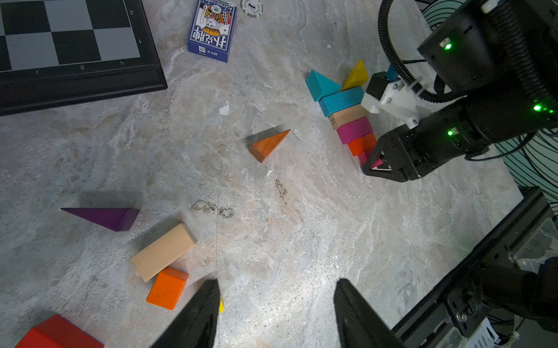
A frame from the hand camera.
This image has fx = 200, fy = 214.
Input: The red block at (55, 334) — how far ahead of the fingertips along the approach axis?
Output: 3.9 cm
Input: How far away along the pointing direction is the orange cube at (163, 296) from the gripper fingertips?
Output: 6.8 cm
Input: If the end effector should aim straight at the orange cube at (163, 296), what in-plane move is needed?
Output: left 11.7 cm and down 11.0 cm
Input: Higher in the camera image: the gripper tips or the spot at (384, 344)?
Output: the gripper tips
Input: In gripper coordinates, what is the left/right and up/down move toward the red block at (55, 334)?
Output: left 20.7 cm and down 11.8 cm
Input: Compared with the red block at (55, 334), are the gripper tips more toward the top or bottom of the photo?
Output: top
